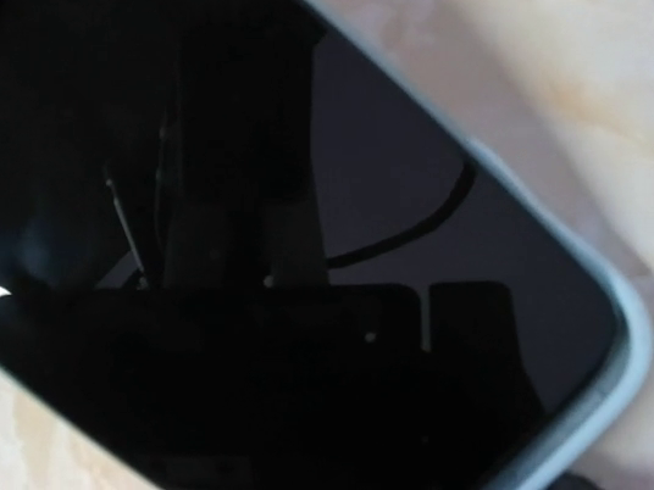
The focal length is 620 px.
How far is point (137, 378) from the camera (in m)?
0.09
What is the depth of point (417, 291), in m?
0.09
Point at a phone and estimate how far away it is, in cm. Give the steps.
Position in the image: (172, 196)
Edge pixels: (48, 403), (359, 40)
Apparent size = √((359 − 48)² + (403 − 40)²) = 478 px
Actual size ≈ 6.9 cm
Distance = focal length × actual size ÷ apparent size = 620 × 6.9 ÷ 478 = 8.9 cm
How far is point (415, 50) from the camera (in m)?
0.12
